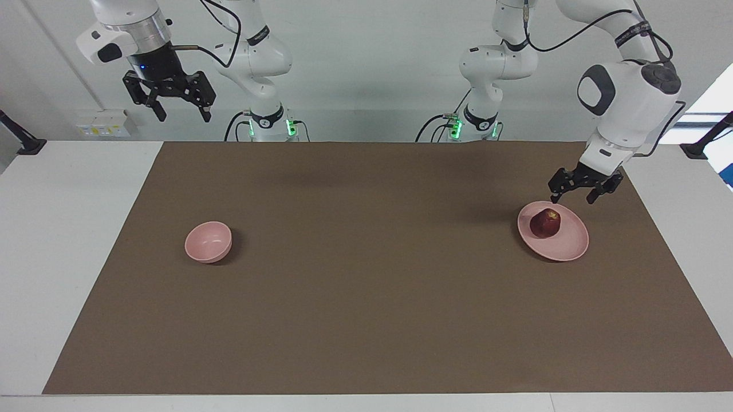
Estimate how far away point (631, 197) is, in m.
1.109
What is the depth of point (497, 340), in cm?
84.8
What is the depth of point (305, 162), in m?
1.182
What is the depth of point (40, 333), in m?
0.841
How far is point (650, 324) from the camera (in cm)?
88.0
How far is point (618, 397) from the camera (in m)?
0.782
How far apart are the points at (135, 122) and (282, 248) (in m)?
1.531
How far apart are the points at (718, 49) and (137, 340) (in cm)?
259.8
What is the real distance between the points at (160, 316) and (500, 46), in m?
1.242
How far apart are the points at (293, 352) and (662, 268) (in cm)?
101.2
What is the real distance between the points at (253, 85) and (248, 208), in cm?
43.0
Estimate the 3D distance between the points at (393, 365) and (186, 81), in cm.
72.9
